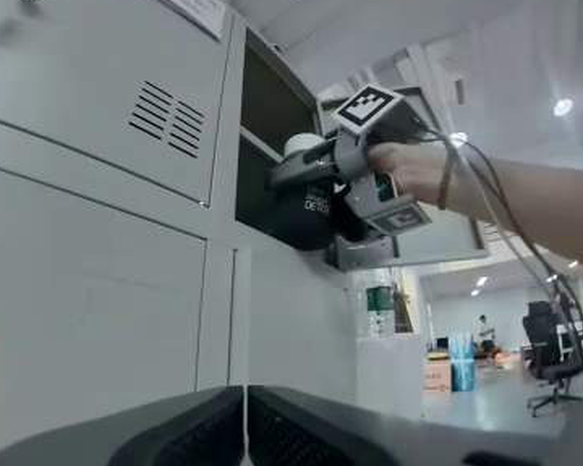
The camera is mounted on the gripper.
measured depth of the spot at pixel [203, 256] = 0.18 m
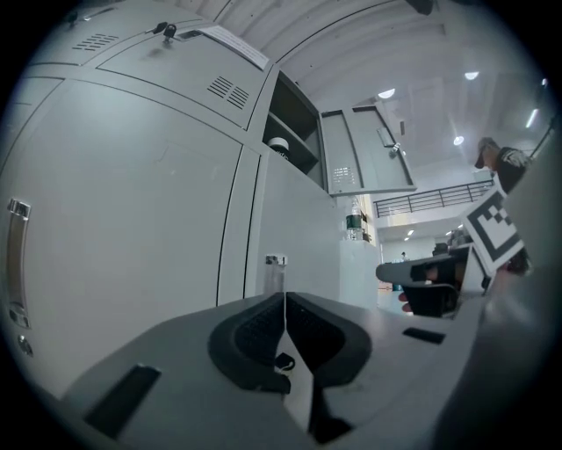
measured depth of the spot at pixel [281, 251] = 0.18 m
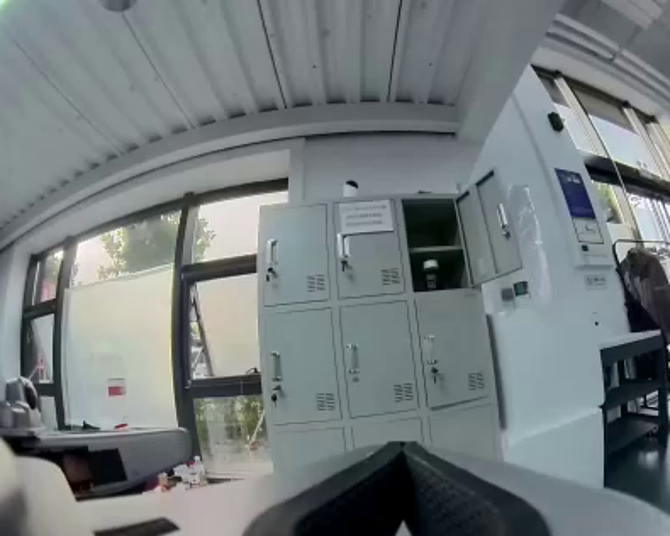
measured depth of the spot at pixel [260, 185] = 2.15 m
